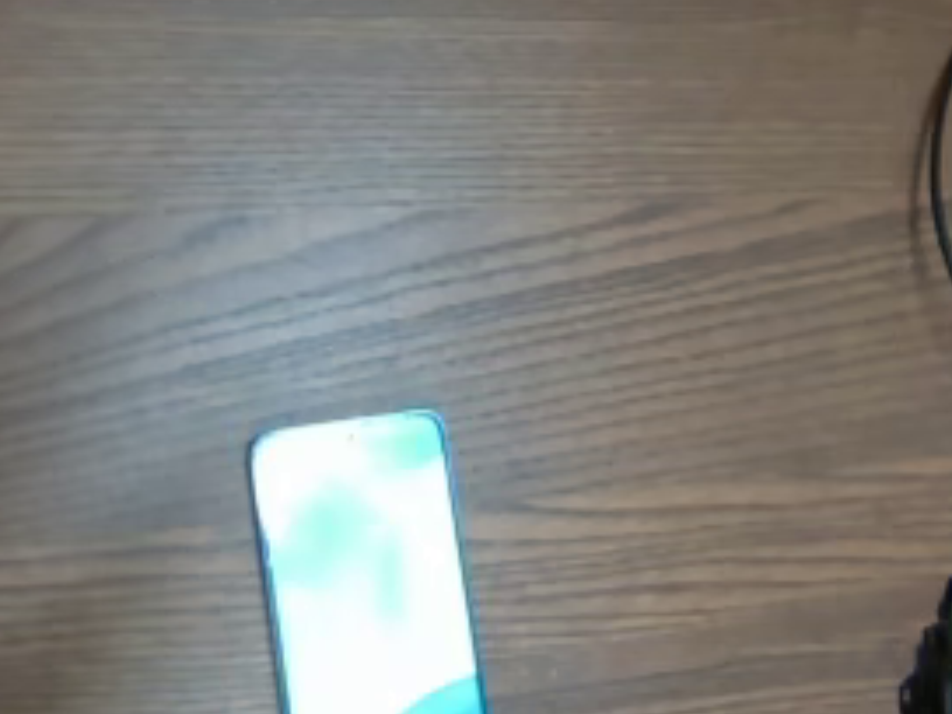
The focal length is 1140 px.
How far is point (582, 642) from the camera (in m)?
0.449
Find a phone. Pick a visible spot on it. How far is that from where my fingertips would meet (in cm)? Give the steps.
Where the fingertips would meet: pixel (380, 664), depth ≈ 9.5 cm
Phone: pixel (383, 712), depth ≈ 41.4 cm
Ahead = object depth - fingertip depth = 41.4 - 9.5 = 31.9 cm
Right of the fingertips ≈ -0.2 cm
Down from the fingertips ≈ 13.1 cm
Total distance = √(ahead² + right² + down²) = √(31.9² + (-0.2)² + 13.1²) = 34.5 cm
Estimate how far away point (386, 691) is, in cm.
41.6
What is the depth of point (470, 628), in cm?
43.0
